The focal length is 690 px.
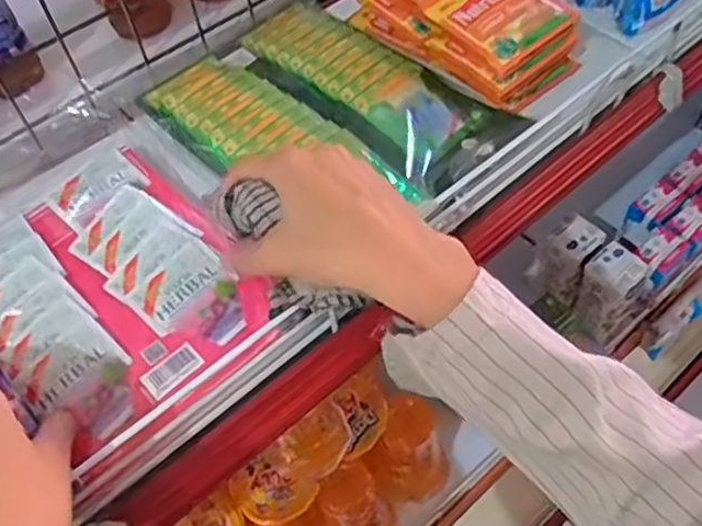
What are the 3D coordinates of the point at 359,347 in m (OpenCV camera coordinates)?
(0.005, 0.051, 0.412)

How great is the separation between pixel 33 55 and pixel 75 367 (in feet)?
0.96

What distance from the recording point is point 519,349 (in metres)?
0.32

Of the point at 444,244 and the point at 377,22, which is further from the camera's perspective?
the point at 377,22

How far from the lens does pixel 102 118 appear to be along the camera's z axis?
0.52 metres

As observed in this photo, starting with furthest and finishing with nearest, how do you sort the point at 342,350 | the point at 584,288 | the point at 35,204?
the point at 584,288 > the point at 35,204 > the point at 342,350

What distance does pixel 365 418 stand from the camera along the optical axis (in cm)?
57.2

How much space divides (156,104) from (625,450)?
15.24 inches

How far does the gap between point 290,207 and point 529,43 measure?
22.7 cm

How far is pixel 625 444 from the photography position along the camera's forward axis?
32.5 cm

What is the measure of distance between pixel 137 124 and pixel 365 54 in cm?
17.5

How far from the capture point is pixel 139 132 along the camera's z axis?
1.598 feet

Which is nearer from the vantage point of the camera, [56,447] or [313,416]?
[56,447]

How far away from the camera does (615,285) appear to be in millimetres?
637

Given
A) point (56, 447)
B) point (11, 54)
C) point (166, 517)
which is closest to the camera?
point (56, 447)

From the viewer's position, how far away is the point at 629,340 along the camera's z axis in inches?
27.88

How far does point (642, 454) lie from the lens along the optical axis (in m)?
0.32

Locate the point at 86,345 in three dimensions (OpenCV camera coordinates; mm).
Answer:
(-155, 48, 406)

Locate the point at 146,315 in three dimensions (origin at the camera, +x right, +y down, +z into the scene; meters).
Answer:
(-0.122, 0.031, 0.413)

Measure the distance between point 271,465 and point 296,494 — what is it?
3.1 centimetres

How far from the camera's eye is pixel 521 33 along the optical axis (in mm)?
468

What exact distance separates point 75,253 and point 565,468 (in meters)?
0.32

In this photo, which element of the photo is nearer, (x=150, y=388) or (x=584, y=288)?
(x=150, y=388)
